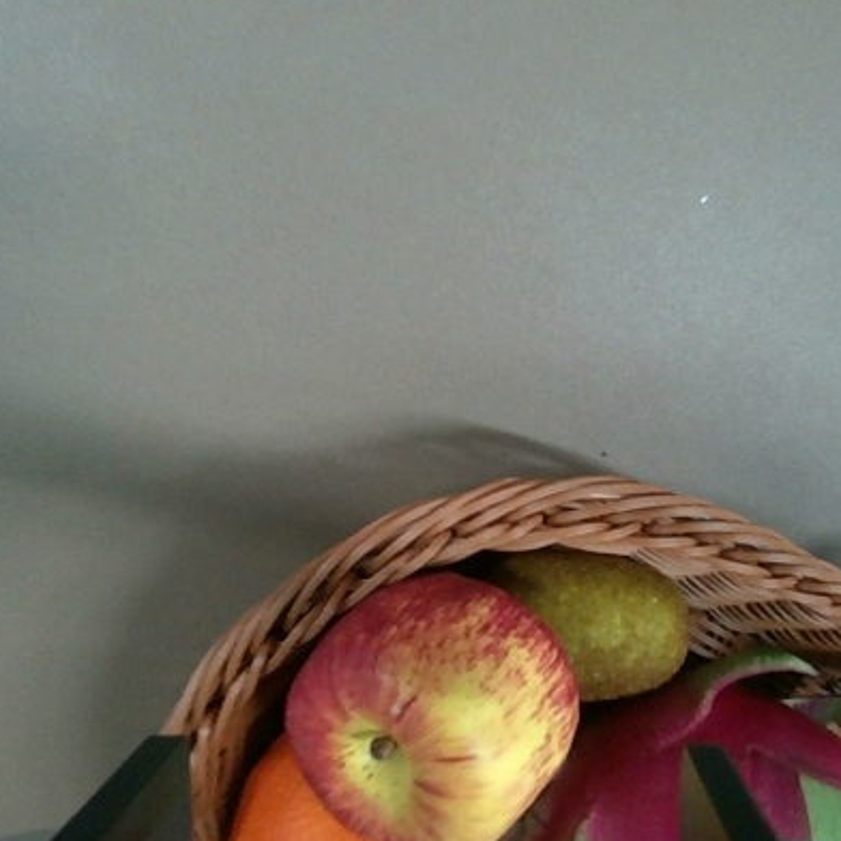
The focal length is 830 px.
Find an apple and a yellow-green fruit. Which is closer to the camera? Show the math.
Apple: pixel (432, 702), depth ≈ 19.0 cm
Yellow-green fruit: pixel (618, 616), depth ≈ 24.4 cm
Depths: 19.0 < 24.4
Closer to the camera: apple
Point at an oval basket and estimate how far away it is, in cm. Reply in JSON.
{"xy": [751, 586], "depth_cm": 26.5}
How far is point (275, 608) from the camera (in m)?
0.225
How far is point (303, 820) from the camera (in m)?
0.229
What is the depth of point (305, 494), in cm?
28.5
